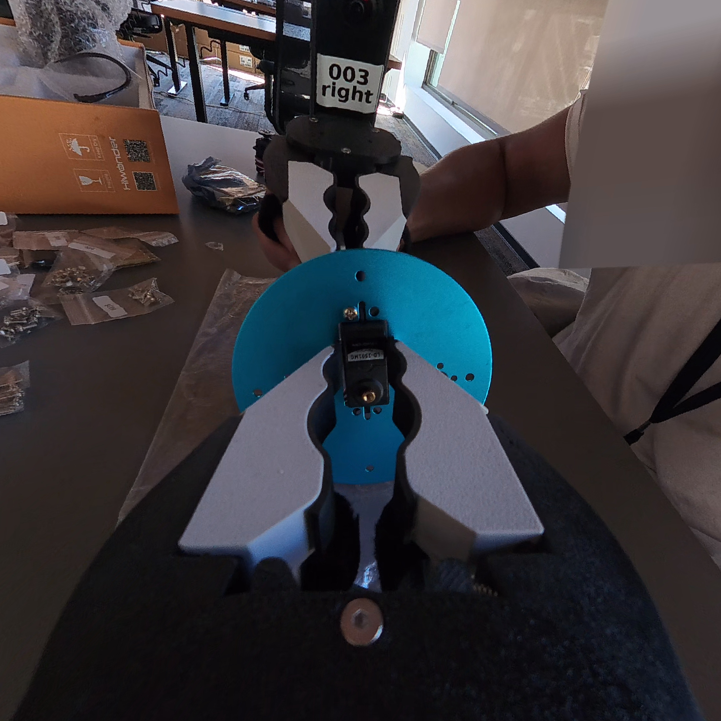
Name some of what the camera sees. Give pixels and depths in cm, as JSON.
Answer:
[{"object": "worktop", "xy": [65, 435], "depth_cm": 18.6}, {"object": "black servo", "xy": [364, 363], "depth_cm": 14.4}, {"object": "blue disc", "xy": [295, 322], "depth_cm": 14.9}]

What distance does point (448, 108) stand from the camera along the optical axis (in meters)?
3.690

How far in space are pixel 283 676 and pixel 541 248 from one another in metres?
2.459

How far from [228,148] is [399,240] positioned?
472 mm

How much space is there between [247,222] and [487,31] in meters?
3.863

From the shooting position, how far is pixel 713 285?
285 millimetres

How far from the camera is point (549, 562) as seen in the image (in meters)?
0.058

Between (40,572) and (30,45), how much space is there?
57.0cm

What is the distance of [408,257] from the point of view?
141 mm

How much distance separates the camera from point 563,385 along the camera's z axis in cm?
29.1

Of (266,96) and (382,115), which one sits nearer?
(266,96)

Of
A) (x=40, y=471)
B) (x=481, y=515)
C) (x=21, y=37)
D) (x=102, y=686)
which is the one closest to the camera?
(x=102, y=686)

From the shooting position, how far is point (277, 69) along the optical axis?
186.8cm

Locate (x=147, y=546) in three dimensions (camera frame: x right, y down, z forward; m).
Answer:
(-0.038, 0.034, 0.062)

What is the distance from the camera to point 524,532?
0.063 meters

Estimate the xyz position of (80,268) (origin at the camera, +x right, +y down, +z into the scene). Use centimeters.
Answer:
(-20.8, -6.8, 27.1)

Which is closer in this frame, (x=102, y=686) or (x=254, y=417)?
(x=102, y=686)

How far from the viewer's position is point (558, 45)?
7.627ft
